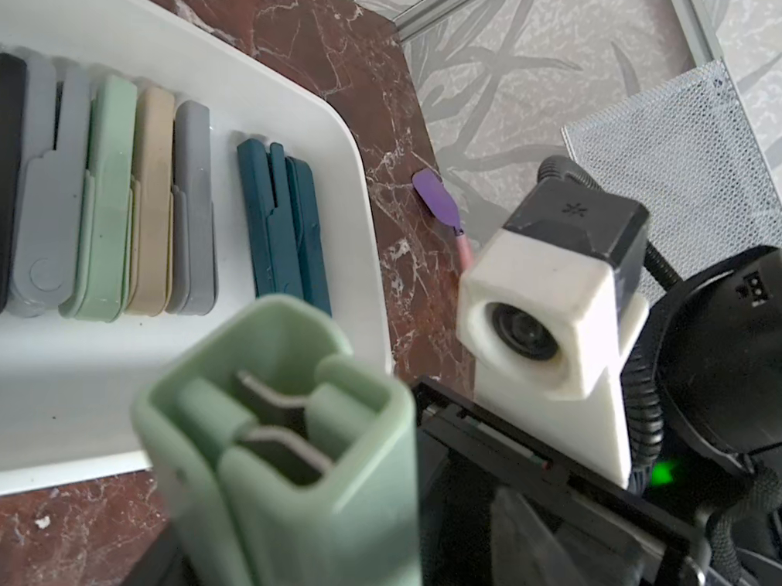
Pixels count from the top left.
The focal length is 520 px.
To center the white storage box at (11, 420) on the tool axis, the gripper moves 17 cm left and 12 cm down.
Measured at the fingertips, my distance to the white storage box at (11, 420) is 25 cm.
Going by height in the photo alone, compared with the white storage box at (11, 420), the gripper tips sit lower.
